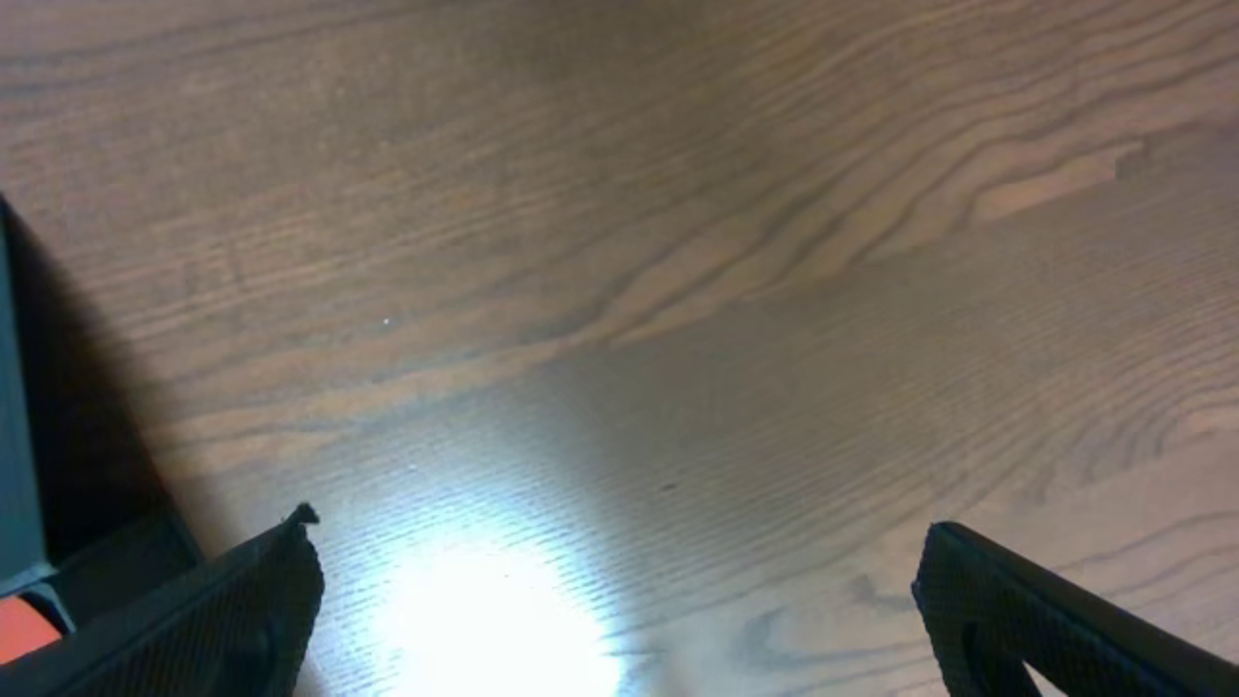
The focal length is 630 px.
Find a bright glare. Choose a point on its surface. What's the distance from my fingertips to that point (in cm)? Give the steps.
Where the fingertips would meet: at (612, 576), depth ≈ 9.5 cm
Bright glare: at (488, 632), depth ≈ 34.9 cm
Ahead = object depth - fingertip depth = 34.9 - 9.5 = 25.4 cm
Right of the fingertips ≈ -7.0 cm
Down from the fingertips ≈ 12.5 cm
Distance = sqrt(ahead^2 + right^2 + down^2) = sqrt(25.4^2 + (-7.0)^2 + 12.5^2) = 29.2 cm
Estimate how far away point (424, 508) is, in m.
0.338
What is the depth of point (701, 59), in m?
0.338
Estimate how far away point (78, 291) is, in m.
0.305
